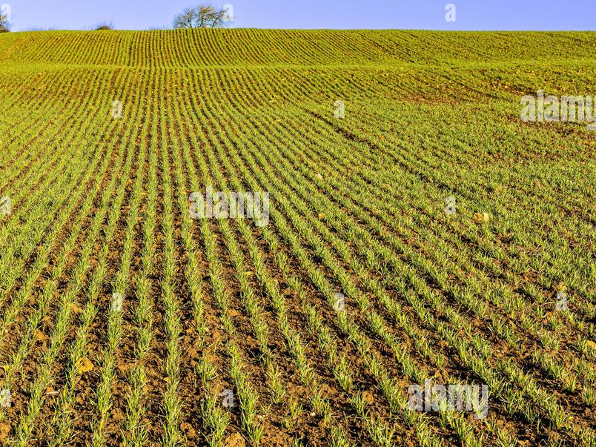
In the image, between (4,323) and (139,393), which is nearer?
(139,393)

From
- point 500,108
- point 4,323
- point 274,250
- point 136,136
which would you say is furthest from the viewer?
point 500,108

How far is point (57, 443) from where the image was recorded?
406cm

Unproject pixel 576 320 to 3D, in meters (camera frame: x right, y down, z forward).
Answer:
(3.36, 1.20, 7.00)

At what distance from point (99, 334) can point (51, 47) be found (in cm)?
6028

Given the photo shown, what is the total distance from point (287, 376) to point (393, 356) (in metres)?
1.25

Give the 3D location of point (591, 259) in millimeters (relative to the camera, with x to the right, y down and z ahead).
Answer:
(4695, 589, 9333)

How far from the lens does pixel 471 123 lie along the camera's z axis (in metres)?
24.2

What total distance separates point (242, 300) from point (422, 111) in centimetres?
2246

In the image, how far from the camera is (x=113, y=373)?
16.9 ft

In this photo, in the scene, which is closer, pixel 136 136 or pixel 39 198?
pixel 39 198

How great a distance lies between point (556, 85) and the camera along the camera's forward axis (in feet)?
111

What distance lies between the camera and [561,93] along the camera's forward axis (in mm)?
32006

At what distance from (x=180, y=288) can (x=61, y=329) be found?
77.4 inches

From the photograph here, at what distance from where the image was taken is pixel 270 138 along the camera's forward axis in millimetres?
22363

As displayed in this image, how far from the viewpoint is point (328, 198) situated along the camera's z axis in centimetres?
1334

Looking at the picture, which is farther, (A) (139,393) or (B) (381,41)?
(B) (381,41)

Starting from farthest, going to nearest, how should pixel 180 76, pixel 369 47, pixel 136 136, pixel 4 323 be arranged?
pixel 369 47 → pixel 180 76 → pixel 136 136 → pixel 4 323

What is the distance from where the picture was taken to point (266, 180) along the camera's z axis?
15.3 m

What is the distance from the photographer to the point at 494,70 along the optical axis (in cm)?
3884

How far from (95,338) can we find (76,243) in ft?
13.1

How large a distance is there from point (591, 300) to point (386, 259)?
287 centimetres

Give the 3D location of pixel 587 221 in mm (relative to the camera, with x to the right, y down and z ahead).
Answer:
(5702, -27, 11528)
